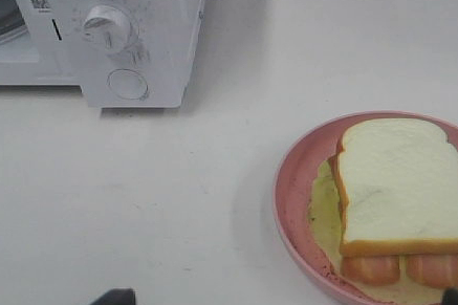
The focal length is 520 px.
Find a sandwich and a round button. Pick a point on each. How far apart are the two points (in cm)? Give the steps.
Sandwich: pixel (399, 225), depth: about 38.5 cm
Round button: pixel (127, 84), depth: about 49.9 cm
Gap across the image: about 26.7 cm
Depth gap = 49.9 - 38.5 = 11.4 cm
Straight-line distance = sqrt(gap across the image^2 + depth gap^2) = sqrt(26.7^2 + 11.4^2) = 29.0 cm
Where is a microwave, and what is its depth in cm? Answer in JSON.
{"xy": [104, 26], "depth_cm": 43.3}
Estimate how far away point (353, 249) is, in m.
0.384
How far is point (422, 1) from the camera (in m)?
0.681
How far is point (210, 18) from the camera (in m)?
0.656
